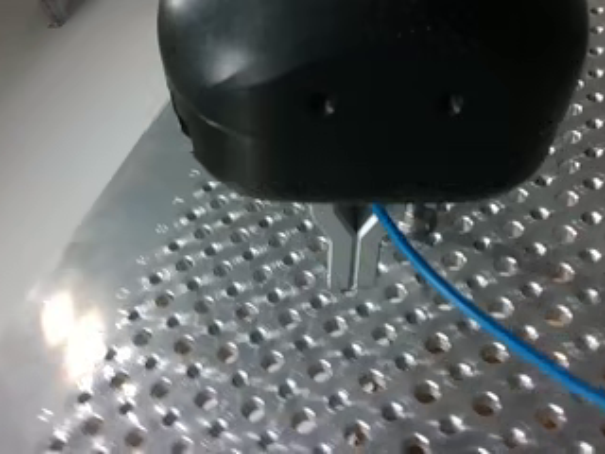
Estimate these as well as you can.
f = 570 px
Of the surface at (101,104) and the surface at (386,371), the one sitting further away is the surface at (101,104).
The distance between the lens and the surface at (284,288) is 24.5 cm.
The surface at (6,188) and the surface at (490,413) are 158.4 cm apart.
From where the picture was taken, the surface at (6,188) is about 152.7 cm away.
